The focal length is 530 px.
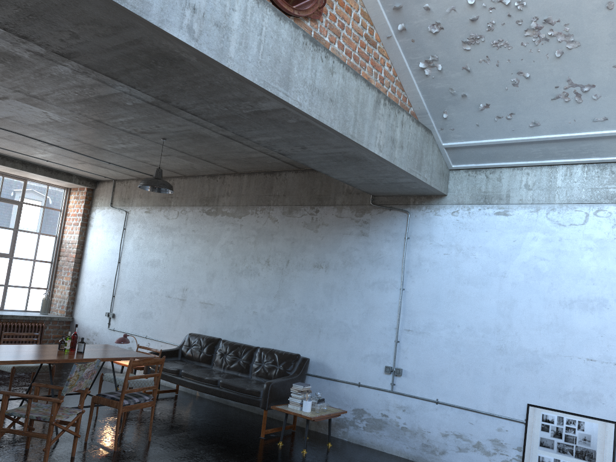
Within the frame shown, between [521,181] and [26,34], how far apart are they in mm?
5419

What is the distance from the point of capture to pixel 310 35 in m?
4.53

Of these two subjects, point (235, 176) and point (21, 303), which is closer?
point (235, 176)

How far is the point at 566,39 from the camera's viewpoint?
4.96 meters

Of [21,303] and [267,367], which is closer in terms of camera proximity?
[267,367]

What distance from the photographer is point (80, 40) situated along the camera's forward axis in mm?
3605

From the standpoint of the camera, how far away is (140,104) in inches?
249

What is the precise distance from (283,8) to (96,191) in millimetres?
8929

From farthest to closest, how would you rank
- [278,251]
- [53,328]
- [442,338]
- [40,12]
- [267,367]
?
[53,328] > [278,251] > [267,367] > [442,338] > [40,12]

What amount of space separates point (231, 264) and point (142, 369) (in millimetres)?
2219

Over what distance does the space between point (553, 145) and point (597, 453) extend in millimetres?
3347

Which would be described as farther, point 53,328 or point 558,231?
point 53,328

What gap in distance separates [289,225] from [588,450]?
499 cm

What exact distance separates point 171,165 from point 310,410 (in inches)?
198

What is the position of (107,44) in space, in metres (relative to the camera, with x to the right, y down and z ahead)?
(-1.36, -1.26, 3.62)

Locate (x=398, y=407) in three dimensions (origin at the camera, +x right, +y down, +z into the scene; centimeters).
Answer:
(118, 230, 696)

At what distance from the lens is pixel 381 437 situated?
7034 millimetres

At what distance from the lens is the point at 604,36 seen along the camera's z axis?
15.8 feet

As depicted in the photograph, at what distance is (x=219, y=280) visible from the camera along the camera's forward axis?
9.24 m

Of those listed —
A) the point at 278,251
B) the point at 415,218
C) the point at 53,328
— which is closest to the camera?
the point at 415,218

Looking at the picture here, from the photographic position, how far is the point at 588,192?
19.9ft

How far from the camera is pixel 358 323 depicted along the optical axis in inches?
296

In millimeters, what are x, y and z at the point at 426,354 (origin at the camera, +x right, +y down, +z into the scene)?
(1521, 1583, 6865)
